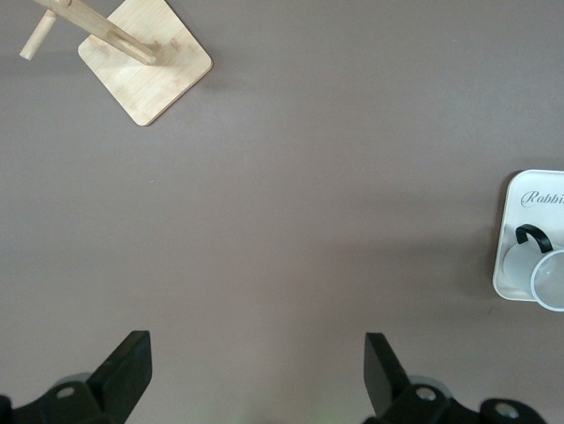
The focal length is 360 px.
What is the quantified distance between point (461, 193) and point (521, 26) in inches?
10.46

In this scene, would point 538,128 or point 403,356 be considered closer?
point 538,128

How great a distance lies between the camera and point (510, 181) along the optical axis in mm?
592

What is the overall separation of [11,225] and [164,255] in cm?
28.1

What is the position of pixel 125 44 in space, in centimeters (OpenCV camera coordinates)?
(-20.3, -21.6, 46.6)

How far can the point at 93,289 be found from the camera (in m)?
0.652

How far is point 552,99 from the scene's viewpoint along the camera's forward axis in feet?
1.868

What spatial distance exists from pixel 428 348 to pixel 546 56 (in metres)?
0.511

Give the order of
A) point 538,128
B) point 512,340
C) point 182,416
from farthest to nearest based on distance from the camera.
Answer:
1. point 182,416
2. point 512,340
3. point 538,128

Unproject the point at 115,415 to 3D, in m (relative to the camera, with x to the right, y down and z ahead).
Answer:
(-0.056, 0.069, 0.121)

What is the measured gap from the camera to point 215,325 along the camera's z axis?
65.3cm

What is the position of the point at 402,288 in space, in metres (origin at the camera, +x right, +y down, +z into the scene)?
(0.208, 0.132, 0.627)

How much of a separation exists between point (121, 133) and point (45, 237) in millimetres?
237

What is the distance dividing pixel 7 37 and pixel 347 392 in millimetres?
841

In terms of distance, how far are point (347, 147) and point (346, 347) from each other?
1.154ft

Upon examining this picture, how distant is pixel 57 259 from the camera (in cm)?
64.6

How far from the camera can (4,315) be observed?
66.8cm

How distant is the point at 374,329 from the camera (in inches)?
25.22

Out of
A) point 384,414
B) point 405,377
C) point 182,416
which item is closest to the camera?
point 384,414

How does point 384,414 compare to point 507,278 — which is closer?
point 384,414

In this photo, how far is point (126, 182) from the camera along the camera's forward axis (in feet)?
2.030

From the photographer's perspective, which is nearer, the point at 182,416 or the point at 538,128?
the point at 538,128

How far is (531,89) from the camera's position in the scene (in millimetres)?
568
